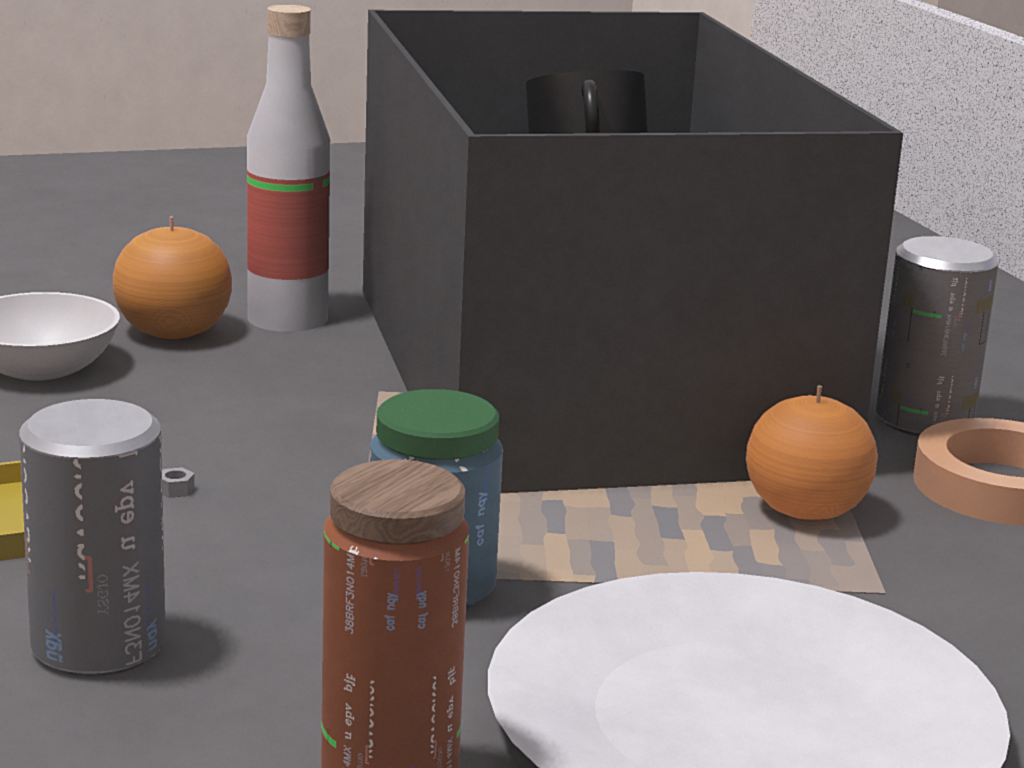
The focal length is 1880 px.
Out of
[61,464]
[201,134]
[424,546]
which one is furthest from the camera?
[201,134]

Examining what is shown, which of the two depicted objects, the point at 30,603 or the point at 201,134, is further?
the point at 201,134

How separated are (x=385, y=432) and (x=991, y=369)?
58.8 centimetres

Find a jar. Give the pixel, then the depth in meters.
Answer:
[394,617], 0.778 meters

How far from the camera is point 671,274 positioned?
1.10 metres

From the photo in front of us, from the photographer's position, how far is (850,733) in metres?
0.89

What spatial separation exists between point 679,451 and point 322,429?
23.4 cm

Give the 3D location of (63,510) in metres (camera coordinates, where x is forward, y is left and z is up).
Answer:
(0.875, 0.209, -0.059)

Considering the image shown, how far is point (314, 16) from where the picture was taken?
4079mm

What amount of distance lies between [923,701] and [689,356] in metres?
0.29

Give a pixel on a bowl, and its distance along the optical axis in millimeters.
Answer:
[52,326], 1319 millimeters

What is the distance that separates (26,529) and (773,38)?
1.26 m

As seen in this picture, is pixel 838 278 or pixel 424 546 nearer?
pixel 424 546

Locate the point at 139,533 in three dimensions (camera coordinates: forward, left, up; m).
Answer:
(0.893, 0.177, -0.071)

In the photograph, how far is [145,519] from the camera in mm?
894

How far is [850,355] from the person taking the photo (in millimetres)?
1146

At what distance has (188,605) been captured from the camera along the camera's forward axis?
0.98 metres

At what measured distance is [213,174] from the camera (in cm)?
176.7

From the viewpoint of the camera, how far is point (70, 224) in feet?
5.24
